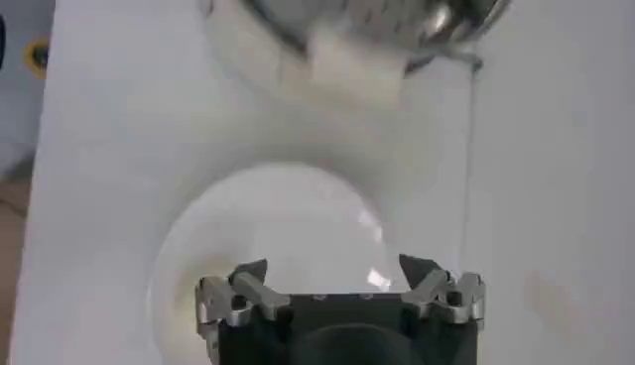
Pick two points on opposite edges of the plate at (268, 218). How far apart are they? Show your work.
True span ≈ 30.5 cm
Opposite edges: (150, 292), (372, 213)
Apparent span = √((372 - 150)² + (292 - 213)²) = 236 px
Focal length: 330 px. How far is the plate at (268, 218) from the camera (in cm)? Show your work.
Distance = focal length · true span / apparent span = 330 · 30.5 / 236 = 42.6 cm
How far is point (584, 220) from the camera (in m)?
0.39
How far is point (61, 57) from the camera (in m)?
0.34
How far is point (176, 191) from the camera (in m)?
0.38
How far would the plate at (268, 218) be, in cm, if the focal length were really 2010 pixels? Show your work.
Distance = focal length · true span / apparent span = 2010 · 30.5 / 236 = 259.8 cm
